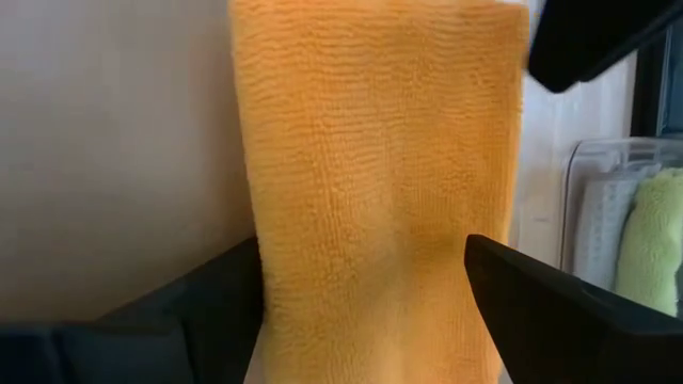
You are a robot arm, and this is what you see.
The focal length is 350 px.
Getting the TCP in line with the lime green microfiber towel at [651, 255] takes 18 cm right and 6 cm down.
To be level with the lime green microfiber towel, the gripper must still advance 9 cm.
